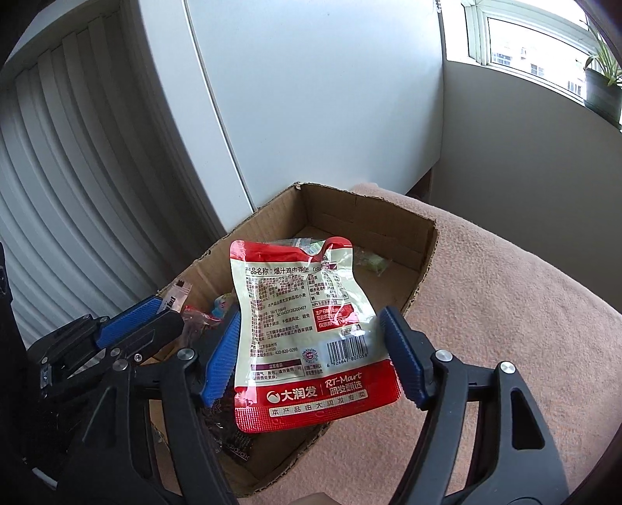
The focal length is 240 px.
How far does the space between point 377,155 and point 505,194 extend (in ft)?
1.567

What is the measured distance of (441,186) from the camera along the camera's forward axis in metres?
0.694

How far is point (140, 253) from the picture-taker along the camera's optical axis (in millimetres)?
289

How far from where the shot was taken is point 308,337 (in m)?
0.103

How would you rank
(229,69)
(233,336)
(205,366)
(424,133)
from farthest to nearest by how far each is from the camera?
(424,133) > (229,69) > (233,336) > (205,366)

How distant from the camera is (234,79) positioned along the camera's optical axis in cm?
16.8

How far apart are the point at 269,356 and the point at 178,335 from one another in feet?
0.214

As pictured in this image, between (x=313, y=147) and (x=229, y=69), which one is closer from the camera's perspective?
(x=229, y=69)

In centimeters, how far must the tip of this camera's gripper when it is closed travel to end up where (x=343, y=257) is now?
3.4

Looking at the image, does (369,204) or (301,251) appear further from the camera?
(369,204)

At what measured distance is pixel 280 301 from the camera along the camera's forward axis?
0.113m

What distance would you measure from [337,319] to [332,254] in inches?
1.50

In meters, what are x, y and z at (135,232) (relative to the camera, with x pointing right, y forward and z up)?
(-0.251, 0.272, 0.019)

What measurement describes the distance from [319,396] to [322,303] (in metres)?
0.045

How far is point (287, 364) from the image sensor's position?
99 mm

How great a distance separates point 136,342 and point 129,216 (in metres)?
0.242

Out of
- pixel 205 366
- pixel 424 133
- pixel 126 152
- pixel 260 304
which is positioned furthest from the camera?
pixel 424 133

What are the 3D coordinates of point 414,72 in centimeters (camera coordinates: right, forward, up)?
(20.6, 35.7, 35.0)

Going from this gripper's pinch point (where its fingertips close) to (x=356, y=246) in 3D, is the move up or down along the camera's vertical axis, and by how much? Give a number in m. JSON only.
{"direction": "up", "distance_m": 0.035}

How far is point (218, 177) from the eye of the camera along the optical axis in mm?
199

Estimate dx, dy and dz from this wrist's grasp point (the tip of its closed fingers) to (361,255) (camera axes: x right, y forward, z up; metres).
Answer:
(0.051, 0.122, 0.025)

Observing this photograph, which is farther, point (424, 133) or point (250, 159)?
point (424, 133)

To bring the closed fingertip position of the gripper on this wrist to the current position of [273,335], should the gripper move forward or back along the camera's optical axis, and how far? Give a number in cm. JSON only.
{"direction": "back", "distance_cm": 2.4}

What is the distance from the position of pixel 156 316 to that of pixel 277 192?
18.9 centimetres

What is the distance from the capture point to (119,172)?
22.1 cm

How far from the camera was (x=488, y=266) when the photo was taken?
210 mm

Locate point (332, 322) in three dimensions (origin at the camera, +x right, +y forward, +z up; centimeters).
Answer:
(1.0, 10.6, -3.5)
